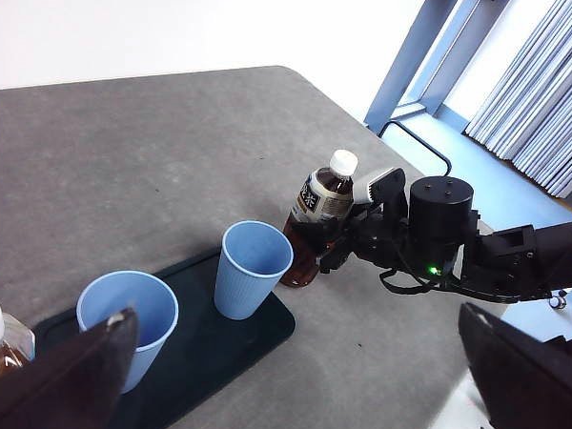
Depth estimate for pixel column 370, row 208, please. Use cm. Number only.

51.3

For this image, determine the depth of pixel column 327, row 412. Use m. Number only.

0.513

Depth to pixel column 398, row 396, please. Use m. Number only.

0.564

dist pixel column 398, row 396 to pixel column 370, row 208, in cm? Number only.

25.4

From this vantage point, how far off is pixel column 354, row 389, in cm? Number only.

54.8

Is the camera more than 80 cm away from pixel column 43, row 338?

No.

